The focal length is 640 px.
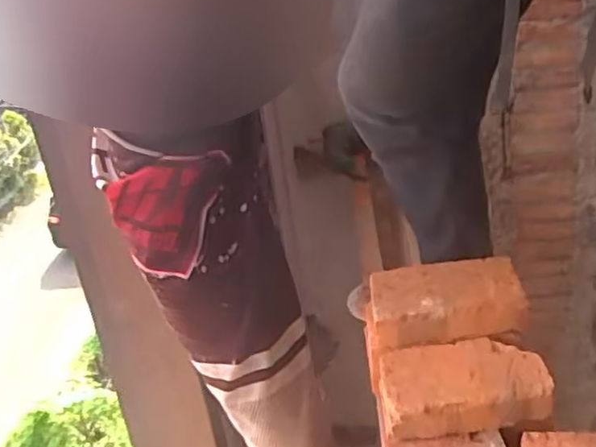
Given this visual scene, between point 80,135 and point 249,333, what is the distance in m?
0.58

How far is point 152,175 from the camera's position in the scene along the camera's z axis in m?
0.39

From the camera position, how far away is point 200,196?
402 millimetres

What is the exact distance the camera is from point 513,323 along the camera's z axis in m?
0.85

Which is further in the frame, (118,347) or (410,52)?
(118,347)

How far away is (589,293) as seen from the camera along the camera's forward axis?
2163 millimetres

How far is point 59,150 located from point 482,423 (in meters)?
0.64

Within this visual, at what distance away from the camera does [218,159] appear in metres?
0.41

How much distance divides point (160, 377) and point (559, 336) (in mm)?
1553

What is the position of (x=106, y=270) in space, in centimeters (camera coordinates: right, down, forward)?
(-27.0, 6.5, 94.4)

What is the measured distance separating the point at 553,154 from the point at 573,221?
24.2cm

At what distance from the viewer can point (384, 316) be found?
2.748ft

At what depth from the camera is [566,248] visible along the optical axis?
214.9cm

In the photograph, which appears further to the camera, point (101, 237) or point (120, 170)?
point (101, 237)

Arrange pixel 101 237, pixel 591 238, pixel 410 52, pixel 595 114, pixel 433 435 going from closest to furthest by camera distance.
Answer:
pixel 410 52
pixel 433 435
pixel 101 237
pixel 595 114
pixel 591 238

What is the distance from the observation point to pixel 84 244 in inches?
36.07

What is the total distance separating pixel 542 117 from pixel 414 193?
1.20 meters

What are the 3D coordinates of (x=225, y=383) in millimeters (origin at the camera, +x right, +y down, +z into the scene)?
(-46, 103, 427)

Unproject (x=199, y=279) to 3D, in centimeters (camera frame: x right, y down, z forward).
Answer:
(-6.0, 3.4, 40.6)

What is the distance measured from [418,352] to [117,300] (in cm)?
43.7

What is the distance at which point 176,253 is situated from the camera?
15.77 inches

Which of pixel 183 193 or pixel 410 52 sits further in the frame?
pixel 410 52

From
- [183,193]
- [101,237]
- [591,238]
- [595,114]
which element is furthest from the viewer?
[591,238]
